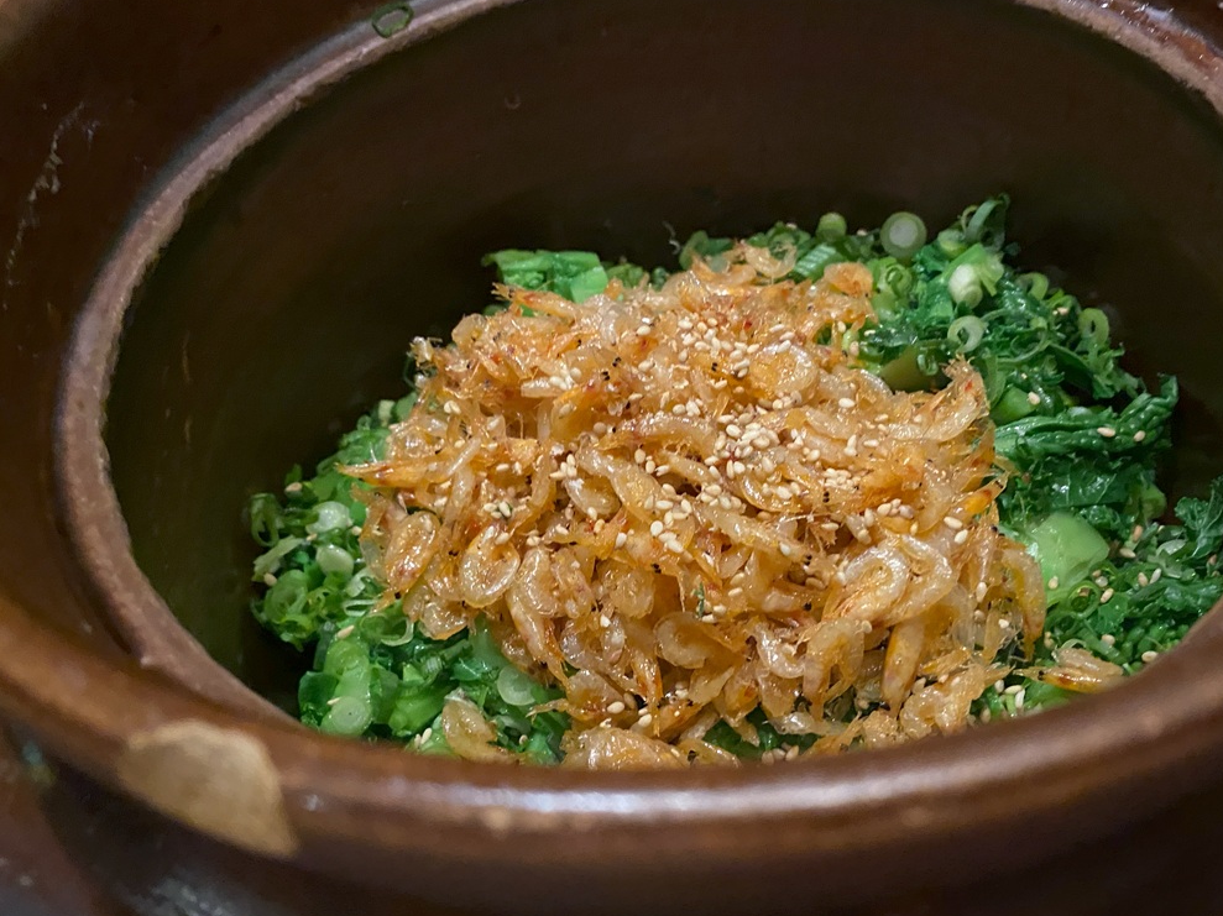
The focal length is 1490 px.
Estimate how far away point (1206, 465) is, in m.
0.216
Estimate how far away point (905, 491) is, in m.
0.198
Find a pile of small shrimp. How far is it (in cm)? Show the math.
Pixel: (704, 518)
Opposite edges: (348, 470), (1043, 595)
Size in pixels = sqrt((1043 - 348)**2 + (595 - 470)**2) = 706 px
True size ~ 9.4 cm
Depth = focal length * true size / size in pixels = 1490 * 9.4 / 706 = 19.8 cm
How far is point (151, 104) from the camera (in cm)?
19.2
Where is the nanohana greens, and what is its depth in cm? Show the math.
Pixel: (909, 345)
Opposite edges: (256, 612), (1169, 412)
Size in pixels = sqrt((1169 - 256)**2 + (612 - 412)**2) = 935 px
True size ~ 13.8 cm
Depth = focal length * true size / size in pixels = 1490 * 13.8 / 935 = 22.0 cm
